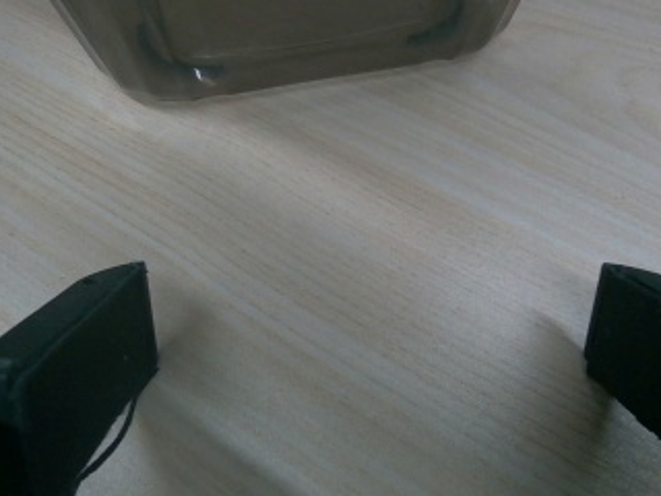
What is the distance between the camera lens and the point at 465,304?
4.01 inches

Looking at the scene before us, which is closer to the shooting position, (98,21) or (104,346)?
(104,346)

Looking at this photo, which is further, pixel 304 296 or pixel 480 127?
pixel 480 127

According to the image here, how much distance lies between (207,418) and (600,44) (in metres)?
0.16

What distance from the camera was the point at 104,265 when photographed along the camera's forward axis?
106 millimetres

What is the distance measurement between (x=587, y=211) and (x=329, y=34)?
0.09m

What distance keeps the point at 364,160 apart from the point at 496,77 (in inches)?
2.02

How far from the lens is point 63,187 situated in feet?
0.38

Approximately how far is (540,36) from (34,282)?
0.16 m

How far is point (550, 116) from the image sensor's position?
12.7 cm

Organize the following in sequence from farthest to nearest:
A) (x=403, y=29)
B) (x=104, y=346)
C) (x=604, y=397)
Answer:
1. (x=403, y=29)
2. (x=604, y=397)
3. (x=104, y=346)

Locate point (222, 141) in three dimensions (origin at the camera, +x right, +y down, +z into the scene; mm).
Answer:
(-30, -29, 123)

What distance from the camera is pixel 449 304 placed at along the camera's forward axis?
10.2 centimetres

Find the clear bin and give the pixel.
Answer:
(286, 48)

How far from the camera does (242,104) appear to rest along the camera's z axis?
129 millimetres

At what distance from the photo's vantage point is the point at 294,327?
99 mm

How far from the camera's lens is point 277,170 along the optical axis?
0.12m

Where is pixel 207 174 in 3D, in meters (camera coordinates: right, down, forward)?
(-0.032, -0.019, 0.118)
